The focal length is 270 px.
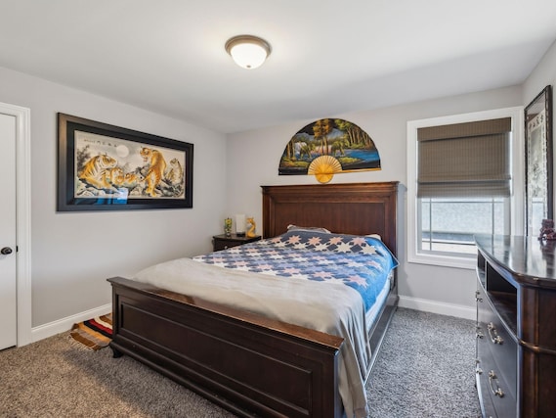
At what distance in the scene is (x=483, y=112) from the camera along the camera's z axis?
2.88 metres

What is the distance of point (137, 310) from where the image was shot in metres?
2.09

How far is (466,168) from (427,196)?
0.48 m

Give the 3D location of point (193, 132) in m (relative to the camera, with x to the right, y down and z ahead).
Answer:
(-1.27, -1.15, 4.15)

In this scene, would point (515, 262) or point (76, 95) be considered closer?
point (515, 262)

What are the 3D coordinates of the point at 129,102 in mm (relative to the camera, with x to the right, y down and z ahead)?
(-1739, -1248, 3233)

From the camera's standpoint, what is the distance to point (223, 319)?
1.59 meters

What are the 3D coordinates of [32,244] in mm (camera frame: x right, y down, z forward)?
(-2273, 327, 2569)

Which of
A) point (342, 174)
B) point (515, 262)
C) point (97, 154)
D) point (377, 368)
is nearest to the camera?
point (515, 262)

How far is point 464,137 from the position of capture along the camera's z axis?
2.97 metres

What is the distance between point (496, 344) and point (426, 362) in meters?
1.05

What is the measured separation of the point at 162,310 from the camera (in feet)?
6.26

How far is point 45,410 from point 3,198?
176cm

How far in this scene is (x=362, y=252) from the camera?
2908mm

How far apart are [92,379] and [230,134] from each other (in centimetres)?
372

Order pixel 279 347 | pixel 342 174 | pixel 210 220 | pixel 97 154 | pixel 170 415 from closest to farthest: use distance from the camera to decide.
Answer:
1. pixel 279 347
2. pixel 170 415
3. pixel 97 154
4. pixel 342 174
5. pixel 210 220

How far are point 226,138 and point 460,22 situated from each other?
11.9ft

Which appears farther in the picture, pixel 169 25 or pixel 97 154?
pixel 97 154

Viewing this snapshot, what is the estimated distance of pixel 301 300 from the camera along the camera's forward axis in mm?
1565

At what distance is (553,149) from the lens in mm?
2008

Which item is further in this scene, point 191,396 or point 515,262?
point 191,396

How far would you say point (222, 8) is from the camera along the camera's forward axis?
65.8 inches

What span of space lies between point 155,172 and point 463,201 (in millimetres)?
3750
